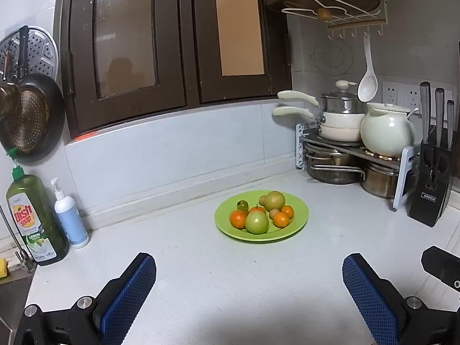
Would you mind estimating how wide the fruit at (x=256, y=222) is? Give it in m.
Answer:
0.047 m
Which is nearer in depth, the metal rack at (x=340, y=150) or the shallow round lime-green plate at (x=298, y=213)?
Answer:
the shallow round lime-green plate
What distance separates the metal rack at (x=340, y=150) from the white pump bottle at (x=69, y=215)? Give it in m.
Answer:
0.733 m
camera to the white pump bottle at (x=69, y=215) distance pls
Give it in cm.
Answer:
41.1 cm
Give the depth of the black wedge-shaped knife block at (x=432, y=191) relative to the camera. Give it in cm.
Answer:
40.5 cm
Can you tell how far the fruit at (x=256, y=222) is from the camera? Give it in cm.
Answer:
45.2 cm
